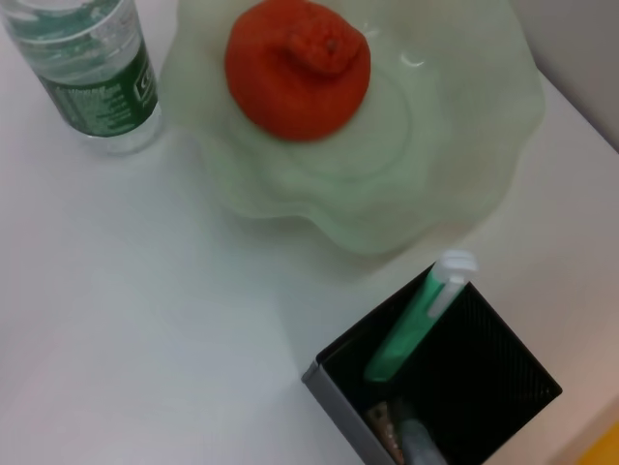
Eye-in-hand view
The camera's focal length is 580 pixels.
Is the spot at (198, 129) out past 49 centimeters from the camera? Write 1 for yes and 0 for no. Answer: 0
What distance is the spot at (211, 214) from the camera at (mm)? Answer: 362 millimeters.
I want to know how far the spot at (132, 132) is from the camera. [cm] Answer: 34.5 centimeters.
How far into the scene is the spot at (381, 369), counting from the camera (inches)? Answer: 12.5 inches.
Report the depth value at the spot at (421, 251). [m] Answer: 0.367 meters.
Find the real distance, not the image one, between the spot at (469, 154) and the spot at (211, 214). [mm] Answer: 165 millimeters.
